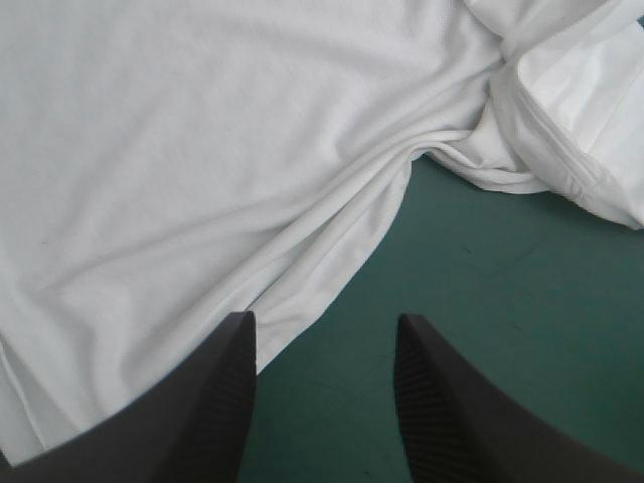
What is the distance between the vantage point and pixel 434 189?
0.295m

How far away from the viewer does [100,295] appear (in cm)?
27.7

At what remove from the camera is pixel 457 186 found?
295 millimetres

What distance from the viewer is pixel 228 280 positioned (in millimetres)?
273

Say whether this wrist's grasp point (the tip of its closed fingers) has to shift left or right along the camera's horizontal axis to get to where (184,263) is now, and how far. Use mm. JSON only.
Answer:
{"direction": "left", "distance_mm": 78}

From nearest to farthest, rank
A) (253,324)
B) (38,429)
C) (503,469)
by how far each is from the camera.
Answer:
(503,469), (253,324), (38,429)

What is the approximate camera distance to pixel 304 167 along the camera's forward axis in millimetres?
285

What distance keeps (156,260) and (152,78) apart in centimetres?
10.2

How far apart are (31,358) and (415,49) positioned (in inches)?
10.80

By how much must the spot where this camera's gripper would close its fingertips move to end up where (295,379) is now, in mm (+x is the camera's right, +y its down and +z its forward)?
(-16, 62, 167)

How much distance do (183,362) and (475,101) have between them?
0.799ft

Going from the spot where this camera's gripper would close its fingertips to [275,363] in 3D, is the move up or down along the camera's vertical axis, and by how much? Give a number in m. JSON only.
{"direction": "down", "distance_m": 0.052}

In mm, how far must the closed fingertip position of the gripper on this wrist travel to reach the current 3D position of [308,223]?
155

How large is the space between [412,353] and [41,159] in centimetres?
25.4

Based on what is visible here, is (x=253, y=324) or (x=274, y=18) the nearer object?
(x=253, y=324)

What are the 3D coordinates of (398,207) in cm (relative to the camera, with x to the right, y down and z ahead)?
(4.6, -0.6, 29.1)

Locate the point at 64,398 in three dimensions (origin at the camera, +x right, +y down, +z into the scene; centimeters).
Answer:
(-13.8, 9.8, 27.0)

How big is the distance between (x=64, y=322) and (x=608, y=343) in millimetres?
315

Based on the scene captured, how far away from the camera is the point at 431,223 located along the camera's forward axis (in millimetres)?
295

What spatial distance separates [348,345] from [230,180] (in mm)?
118

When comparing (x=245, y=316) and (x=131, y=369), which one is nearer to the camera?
(x=245, y=316)

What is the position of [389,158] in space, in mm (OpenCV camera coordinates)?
(38, -33, 274)

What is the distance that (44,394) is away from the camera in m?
0.270

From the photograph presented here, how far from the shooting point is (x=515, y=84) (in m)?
0.262

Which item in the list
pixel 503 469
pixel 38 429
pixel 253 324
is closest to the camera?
pixel 503 469

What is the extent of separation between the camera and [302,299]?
282mm

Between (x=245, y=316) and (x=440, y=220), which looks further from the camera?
(x=440, y=220)
